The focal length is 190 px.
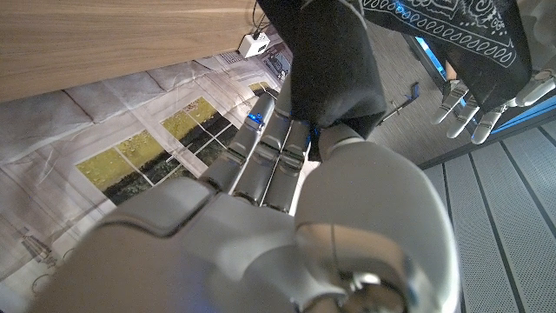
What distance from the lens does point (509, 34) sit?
0.635 ft

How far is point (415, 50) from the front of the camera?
1560mm

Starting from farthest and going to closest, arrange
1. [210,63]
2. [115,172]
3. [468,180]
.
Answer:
[468,180] → [210,63] → [115,172]

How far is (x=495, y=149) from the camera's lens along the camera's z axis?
152.6cm

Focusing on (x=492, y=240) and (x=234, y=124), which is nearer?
(x=234, y=124)

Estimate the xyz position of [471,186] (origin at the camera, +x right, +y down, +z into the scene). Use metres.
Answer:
(1.410, 0.159, 1.434)

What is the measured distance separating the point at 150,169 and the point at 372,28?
1.916 metres

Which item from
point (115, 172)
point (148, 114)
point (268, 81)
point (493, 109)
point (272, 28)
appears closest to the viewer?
point (493, 109)

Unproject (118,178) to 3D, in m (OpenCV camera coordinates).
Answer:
(-0.366, 0.032, 0.433)

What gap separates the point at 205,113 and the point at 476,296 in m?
1.463

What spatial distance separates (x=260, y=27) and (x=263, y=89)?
9.53 inches

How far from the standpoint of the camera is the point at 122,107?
1.614 feet

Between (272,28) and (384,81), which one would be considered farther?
(384,81)

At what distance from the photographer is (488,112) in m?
0.268

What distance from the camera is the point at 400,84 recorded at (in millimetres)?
1719

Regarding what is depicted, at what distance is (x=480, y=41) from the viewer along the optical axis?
20.2 cm

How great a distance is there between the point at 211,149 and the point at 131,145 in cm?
18.5

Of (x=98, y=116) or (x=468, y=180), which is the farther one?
(x=468, y=180)

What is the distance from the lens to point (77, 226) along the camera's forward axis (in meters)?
0.370

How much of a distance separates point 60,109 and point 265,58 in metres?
0.764

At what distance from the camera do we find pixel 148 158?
48.1cm

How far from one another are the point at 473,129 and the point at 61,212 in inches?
94.01

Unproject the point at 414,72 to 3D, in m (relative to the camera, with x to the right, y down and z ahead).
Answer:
(1.123, -0.707, 1.627)
